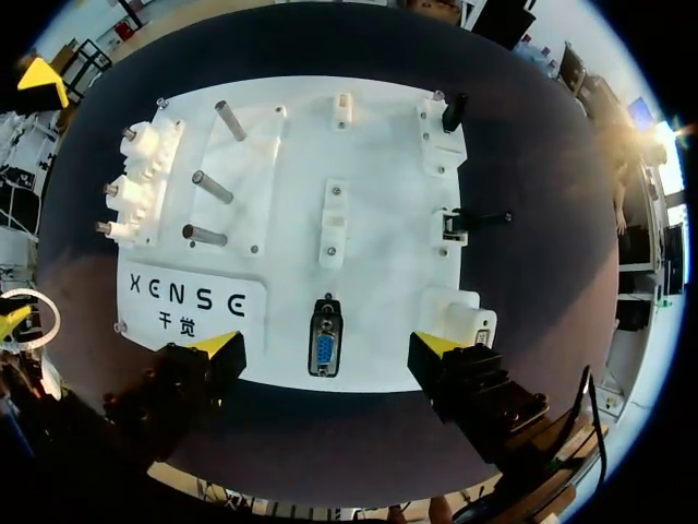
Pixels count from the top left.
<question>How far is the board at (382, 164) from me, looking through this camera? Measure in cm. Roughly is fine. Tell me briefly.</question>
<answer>Roughly 15 cm.</answer>
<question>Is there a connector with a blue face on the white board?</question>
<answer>Yes, there is a blue-faced connector near the board's bottom edge.</answer>
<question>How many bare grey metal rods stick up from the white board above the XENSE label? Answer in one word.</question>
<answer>Three</answer>
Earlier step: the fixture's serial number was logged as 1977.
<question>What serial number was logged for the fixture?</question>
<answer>1977</answer>
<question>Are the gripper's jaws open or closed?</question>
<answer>Open</answer>
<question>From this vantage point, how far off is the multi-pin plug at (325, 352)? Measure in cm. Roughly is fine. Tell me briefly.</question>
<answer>Approximately 10 cm.</answer>
